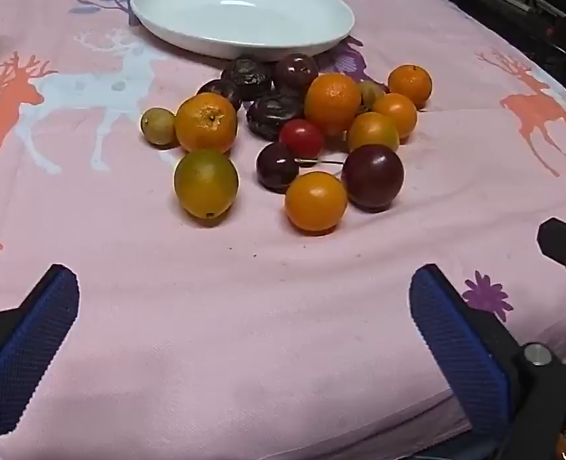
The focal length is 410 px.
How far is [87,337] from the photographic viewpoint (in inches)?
6.78

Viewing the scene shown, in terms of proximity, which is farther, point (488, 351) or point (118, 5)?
point (118, 5)

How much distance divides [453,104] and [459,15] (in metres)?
0.346

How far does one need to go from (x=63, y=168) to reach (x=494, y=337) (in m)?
0.258

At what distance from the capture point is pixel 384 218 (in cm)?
25.4

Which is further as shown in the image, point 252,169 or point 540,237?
point 252,169

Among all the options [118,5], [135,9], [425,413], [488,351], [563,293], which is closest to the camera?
[488,351]

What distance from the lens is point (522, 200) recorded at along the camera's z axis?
28.9cm

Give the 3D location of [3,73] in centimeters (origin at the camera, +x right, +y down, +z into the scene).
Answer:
(-26.5, -13.9, 29.5)

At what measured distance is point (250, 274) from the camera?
21.2 centimetres

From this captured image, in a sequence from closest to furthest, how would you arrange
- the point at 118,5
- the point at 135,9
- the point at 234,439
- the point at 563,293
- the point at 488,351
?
the point at 488,351, the point at 234,439, the point at 563,293, the point at 135,9, the point at 118,5

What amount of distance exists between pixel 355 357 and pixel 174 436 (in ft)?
0.289

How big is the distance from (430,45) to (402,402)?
45.9 cm

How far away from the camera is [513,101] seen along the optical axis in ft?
1.336

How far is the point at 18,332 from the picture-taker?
0.074m

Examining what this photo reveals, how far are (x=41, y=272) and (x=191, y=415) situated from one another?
11.1 cm

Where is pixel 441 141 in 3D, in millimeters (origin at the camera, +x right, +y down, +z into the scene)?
(140, -72, 329)

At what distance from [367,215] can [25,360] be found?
216 millimetres

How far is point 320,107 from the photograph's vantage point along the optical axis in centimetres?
26.8

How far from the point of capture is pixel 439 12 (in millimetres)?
576

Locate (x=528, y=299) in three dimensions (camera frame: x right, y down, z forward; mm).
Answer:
(150, 49, 215)

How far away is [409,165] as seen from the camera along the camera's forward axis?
300 millimetres

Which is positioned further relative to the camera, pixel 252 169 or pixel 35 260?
pixel 252 169
